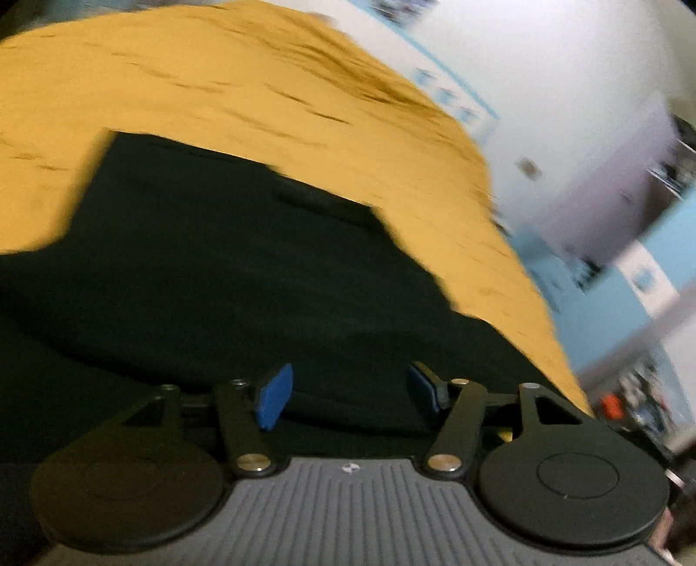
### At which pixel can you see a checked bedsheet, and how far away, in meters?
No checked bedsheet visible

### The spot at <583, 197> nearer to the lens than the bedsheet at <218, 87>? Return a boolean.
False

